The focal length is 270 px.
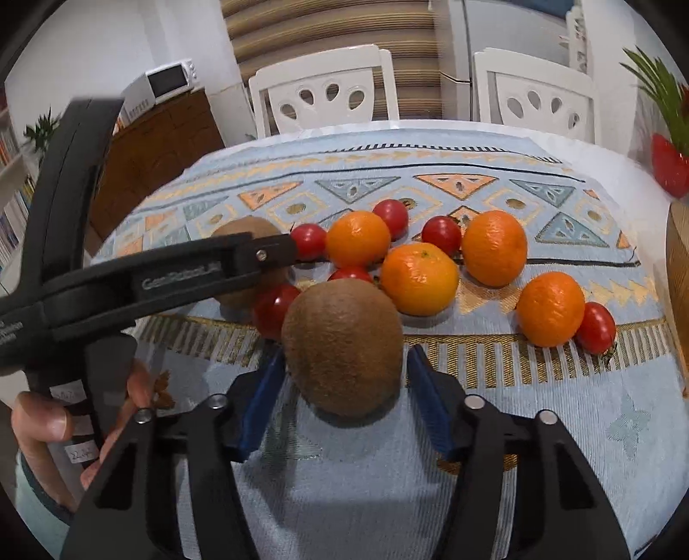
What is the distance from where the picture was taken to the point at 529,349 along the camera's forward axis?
0.389ft

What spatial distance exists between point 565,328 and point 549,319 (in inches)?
0.45

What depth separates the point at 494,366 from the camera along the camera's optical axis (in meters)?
0.12

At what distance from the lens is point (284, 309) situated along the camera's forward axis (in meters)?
0.13

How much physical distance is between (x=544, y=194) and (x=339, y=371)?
0.825 feet

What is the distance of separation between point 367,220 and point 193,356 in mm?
146

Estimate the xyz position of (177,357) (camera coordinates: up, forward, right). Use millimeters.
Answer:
(-52, 157, -119)

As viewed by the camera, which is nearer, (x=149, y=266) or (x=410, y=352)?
(x=149, y=266)

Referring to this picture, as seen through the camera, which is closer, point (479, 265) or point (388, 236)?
point (479, 265)

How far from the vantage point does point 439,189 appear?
0.721 ft

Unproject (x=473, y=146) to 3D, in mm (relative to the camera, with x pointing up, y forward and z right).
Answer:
(184, 289, 172)

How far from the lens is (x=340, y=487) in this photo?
0.10m

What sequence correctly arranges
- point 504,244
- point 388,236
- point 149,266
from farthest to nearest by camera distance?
point 388,236 > point 504,244 > point 149,266

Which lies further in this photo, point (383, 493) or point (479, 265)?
point (479, 265)

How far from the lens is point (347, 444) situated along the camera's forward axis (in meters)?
0.11

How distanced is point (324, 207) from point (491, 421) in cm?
21.1

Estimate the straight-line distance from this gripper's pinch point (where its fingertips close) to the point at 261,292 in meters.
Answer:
0.06

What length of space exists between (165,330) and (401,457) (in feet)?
0.62

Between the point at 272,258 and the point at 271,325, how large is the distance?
0.04 m

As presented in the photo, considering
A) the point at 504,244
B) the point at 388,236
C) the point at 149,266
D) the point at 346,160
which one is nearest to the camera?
the point at 149,266

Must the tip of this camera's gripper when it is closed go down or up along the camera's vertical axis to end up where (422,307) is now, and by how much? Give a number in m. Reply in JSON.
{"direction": "up", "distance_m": 0.024}

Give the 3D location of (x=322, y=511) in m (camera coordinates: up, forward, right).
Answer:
(-0.103, 0.088, -0.010)

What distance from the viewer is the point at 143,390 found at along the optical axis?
96 mm

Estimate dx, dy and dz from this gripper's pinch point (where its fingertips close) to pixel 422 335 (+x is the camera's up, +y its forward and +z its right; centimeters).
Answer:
(0.8, 1.0, 4.2)

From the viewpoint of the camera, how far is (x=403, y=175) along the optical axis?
0.801ft

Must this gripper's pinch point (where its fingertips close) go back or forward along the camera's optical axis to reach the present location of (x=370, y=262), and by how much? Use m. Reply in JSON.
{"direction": "forward", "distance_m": 0.031}

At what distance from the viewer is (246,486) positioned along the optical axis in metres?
0.10
